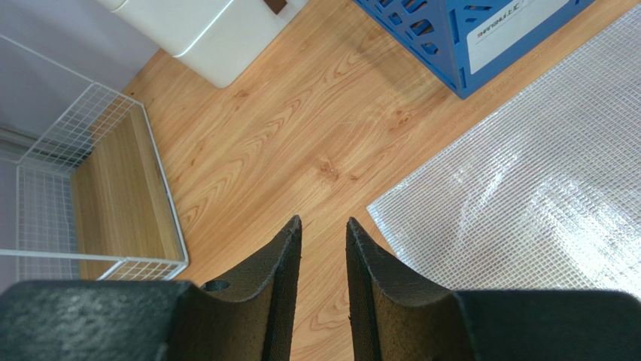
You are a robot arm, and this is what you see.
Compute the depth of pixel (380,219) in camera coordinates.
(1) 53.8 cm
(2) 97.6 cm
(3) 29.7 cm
(3) 29.7 cm
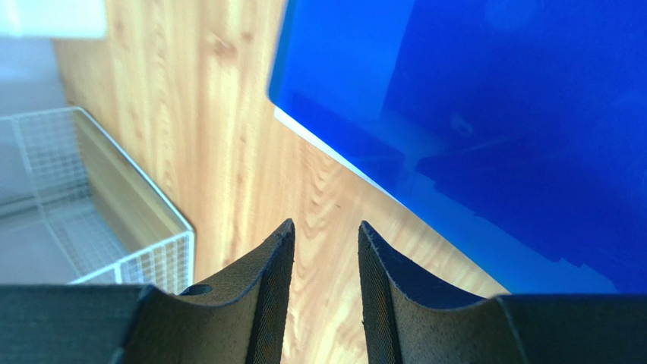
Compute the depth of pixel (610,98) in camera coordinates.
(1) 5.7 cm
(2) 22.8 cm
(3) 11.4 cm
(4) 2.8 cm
(3) 11.4 cm
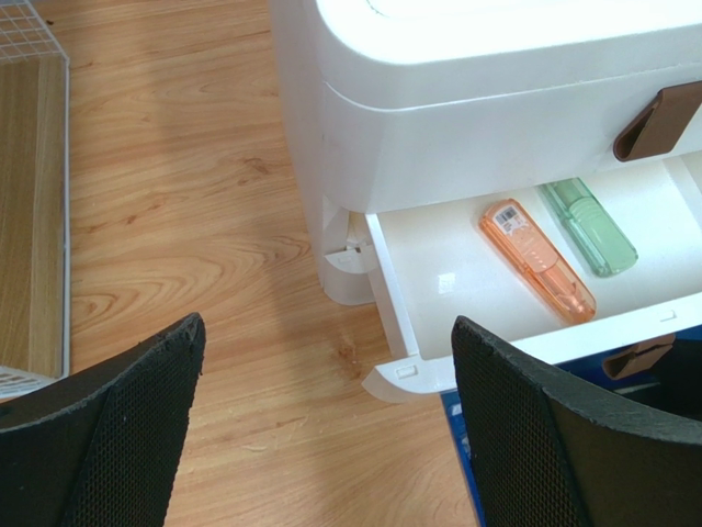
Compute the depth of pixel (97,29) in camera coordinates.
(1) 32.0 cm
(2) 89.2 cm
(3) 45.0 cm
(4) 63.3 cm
(3) 45.0 cm
